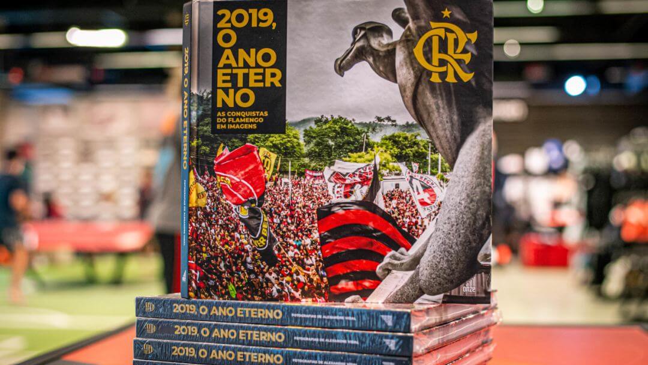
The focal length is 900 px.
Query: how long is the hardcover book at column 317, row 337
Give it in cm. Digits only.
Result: 33
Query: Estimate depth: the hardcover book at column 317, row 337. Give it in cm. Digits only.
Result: 83
